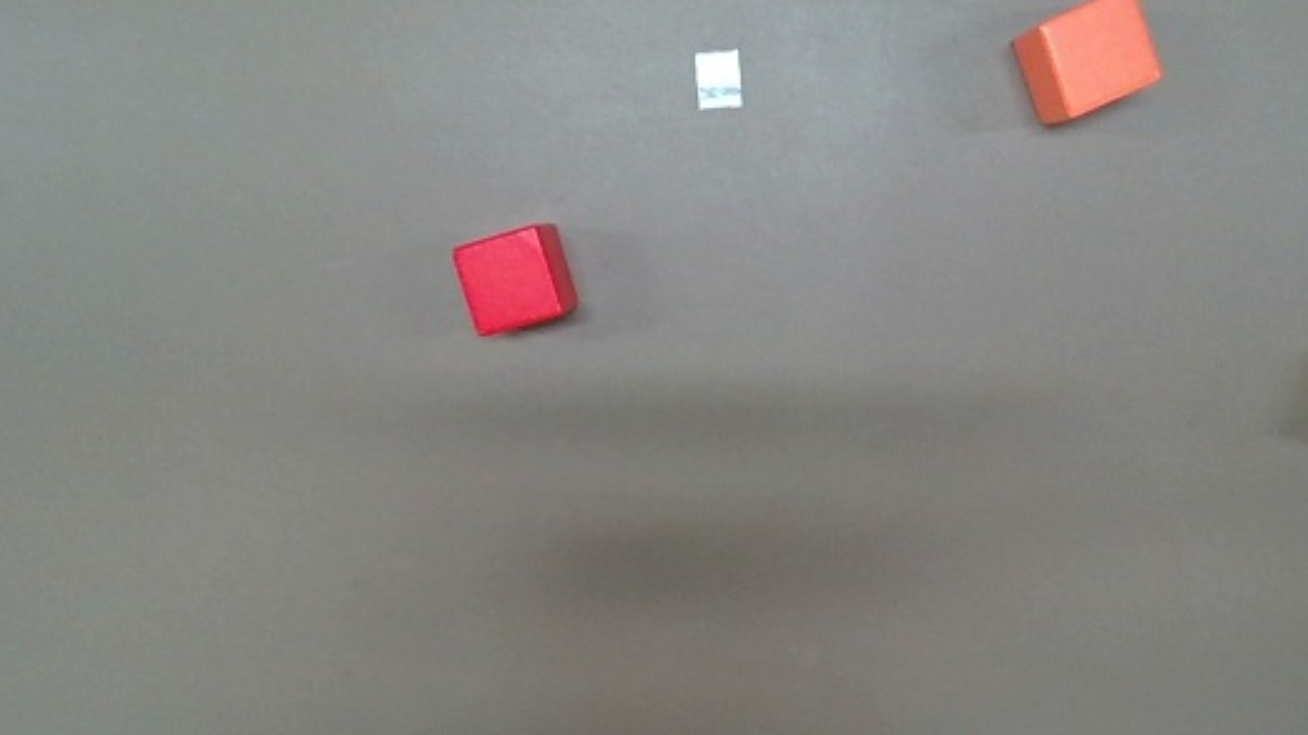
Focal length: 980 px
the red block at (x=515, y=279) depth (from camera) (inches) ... 20.5
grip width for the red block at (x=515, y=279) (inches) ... 2.2
